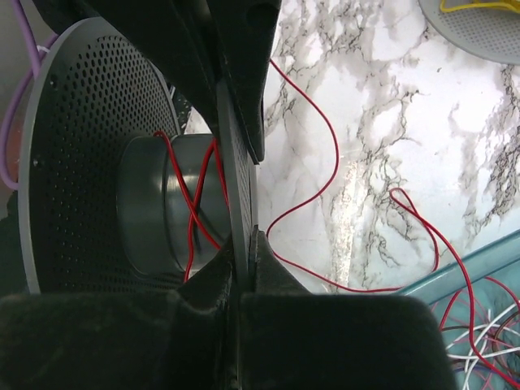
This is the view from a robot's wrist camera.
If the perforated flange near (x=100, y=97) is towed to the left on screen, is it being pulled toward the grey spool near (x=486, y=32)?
no

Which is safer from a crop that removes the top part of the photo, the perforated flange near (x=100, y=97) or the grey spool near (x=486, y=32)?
the perforated flange

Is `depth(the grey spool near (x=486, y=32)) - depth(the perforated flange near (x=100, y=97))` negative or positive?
positive

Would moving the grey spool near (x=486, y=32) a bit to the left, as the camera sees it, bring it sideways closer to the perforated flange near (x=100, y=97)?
yes

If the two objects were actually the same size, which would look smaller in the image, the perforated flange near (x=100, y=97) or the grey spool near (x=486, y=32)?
the grey spool

